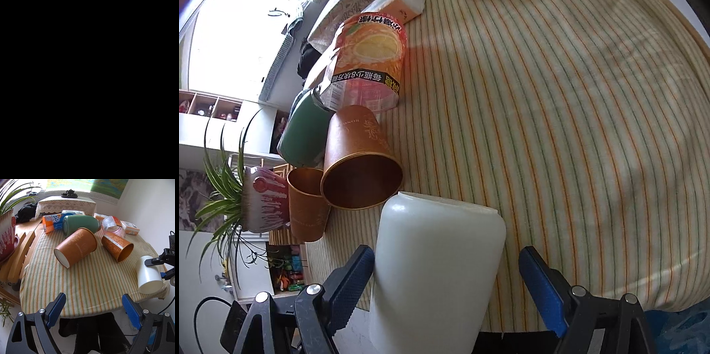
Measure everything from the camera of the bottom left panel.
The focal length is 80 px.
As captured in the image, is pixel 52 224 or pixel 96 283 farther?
pixel 52 224

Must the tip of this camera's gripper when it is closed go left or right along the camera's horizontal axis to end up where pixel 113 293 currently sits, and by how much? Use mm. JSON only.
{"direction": "right", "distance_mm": 48}

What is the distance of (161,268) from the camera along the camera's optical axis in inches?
11.38

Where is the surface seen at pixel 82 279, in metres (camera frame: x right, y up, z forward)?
(-0.012, -0.028, 0.182)

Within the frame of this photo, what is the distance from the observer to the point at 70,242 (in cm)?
16.0

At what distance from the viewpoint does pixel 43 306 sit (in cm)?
12.7

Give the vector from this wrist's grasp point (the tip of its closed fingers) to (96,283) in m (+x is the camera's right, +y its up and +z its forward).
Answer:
(0.010, 0.002, 0.054)

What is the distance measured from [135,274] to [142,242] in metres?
0.278

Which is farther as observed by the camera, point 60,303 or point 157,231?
point 157,231

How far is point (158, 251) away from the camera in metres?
0.712

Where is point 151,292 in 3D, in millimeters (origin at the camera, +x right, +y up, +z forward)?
(180, -71, 175)

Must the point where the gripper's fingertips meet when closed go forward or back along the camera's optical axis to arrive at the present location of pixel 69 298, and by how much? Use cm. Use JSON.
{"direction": "forward", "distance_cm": 2.2}

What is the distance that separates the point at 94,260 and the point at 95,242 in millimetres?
53

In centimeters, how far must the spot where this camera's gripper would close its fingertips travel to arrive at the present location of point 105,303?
5.4

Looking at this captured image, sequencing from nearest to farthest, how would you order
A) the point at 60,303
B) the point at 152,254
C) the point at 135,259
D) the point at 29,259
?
the point at 60,303, the point at 29,259, the point at 135,259, the point at 152,254

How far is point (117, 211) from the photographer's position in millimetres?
1468

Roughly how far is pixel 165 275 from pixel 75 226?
32.0 centimetres

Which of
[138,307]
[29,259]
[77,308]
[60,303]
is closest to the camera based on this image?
[138,307]

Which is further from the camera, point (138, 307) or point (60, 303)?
point (60, 303)

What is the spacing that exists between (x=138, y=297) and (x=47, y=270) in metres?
0.242

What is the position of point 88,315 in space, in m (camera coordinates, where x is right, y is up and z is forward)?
(0.001, -0.100, 0.146)

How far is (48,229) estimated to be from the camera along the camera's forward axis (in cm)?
23.4

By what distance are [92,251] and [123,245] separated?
0.083 metres

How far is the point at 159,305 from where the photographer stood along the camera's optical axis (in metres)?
0.543

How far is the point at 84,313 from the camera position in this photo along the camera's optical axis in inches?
5.45

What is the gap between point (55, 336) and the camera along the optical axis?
51.8 cm

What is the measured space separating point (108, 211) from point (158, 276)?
5.987 feet
